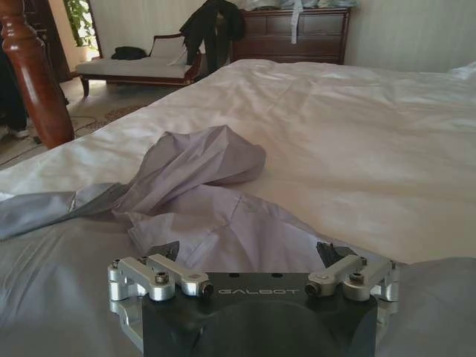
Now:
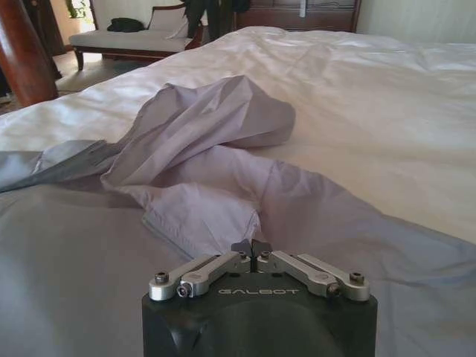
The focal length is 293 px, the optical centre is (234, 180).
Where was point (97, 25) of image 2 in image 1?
[101, 53]
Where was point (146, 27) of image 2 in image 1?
[147, 54]
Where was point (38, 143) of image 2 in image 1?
[66, 182]
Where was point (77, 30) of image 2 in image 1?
[83, 57]
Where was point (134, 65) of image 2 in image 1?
[136, 90]
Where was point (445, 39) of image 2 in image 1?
[429, 61]
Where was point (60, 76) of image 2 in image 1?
[67, 102]
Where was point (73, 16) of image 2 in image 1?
[79, 45]
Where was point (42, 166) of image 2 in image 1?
[76, 204]
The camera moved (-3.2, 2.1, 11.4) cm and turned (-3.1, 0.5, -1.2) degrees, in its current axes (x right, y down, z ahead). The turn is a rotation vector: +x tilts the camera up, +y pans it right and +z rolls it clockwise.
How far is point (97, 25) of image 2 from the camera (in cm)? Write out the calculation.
Match in image 1: (101, 53)
Lens distortion: small
Without the rotation = (101, 53) rotated by (3.1, -0.5, 1.2) degrees = (97, 30)
Shift in y = 30 - 25 = 5 px, too small to triangulate
Depth ≈ 395.7 cm
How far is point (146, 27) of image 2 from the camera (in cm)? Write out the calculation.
Match in image 1: (147, 54)
Lens distortion: small
Without the rotation = (147, 54) rotated by (3.1, -0.5, 1.2) degrees = (145, 32)
Shift in y = 32 - 27 = 5 px, too small to triangulate
Depth ≈ 371.1 cm
